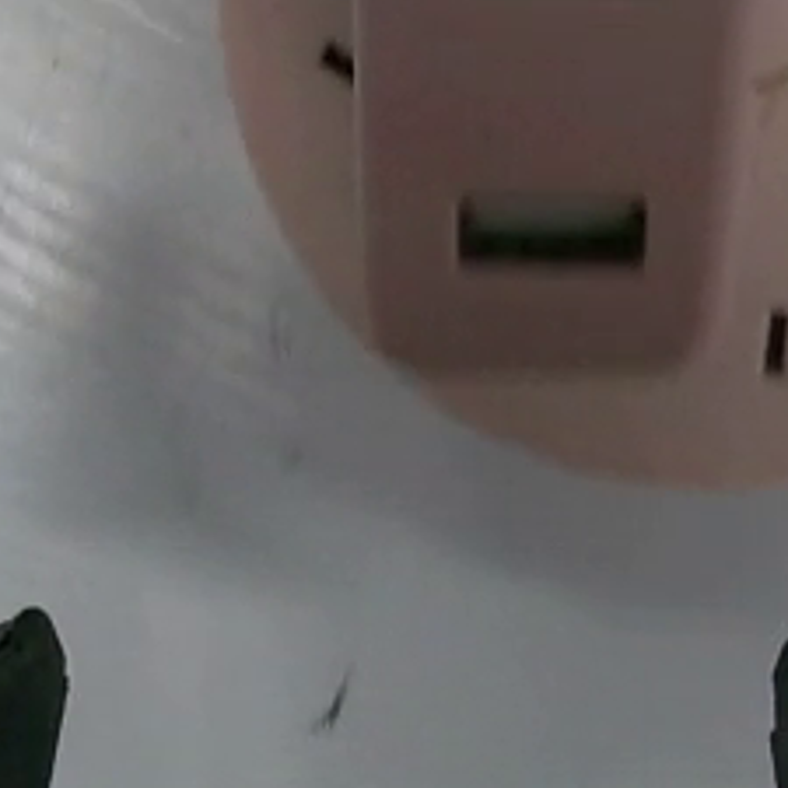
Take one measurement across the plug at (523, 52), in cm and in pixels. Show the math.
True span: about 2.5 cm
Edge pixels: (355, 52), (751, 52)
Apparent span = 751 - 355 = 396 px
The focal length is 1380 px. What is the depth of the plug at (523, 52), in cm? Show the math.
Depth = focal length * true span / apparent span = 1380 * 2.5 / 396 = 8.7 cm
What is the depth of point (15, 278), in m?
0.165
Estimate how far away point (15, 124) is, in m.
0.157
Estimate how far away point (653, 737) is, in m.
0.199
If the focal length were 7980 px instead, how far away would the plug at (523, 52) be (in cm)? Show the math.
Depth = focal length * true span / apparent span = 7980 * 2.5 / 396 = 50.4 cm
